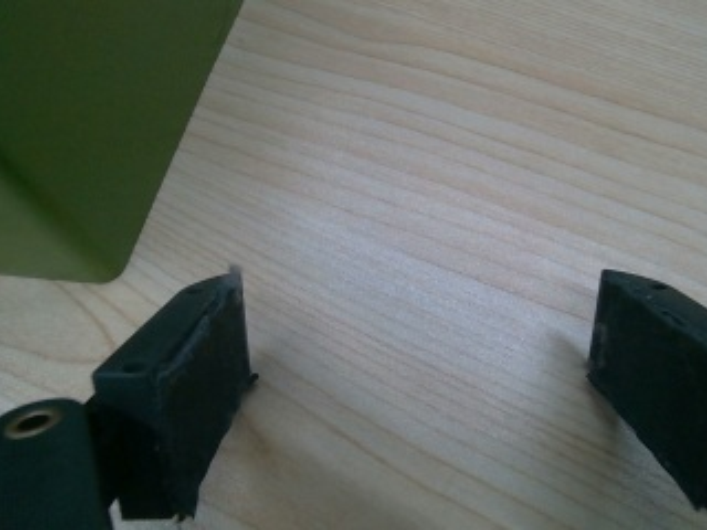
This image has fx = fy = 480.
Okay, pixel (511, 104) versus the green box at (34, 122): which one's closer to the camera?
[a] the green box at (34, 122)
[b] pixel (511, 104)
a
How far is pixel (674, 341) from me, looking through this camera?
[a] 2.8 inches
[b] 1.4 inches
a
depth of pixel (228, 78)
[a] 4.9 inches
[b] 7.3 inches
b
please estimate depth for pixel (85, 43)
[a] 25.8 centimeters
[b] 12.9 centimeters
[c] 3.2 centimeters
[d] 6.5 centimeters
b
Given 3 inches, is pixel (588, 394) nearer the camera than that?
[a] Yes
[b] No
b
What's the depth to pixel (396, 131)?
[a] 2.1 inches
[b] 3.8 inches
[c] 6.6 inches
c
